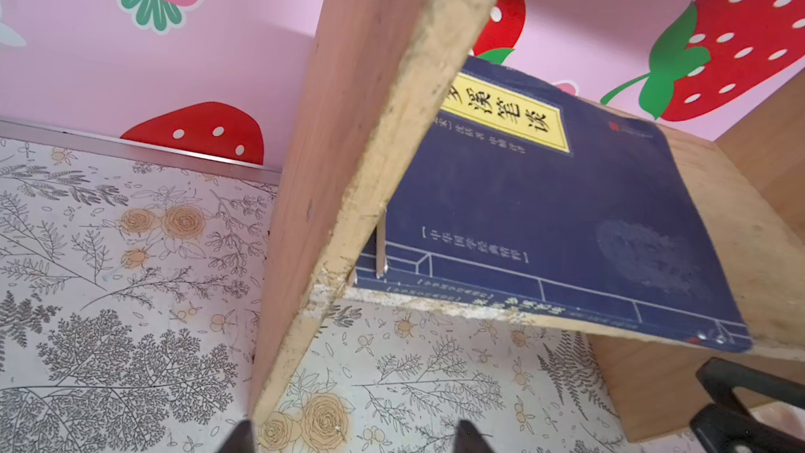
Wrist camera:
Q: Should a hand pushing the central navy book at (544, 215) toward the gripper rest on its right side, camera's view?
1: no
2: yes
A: 2
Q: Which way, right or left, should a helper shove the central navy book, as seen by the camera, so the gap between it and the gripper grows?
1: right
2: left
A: 1
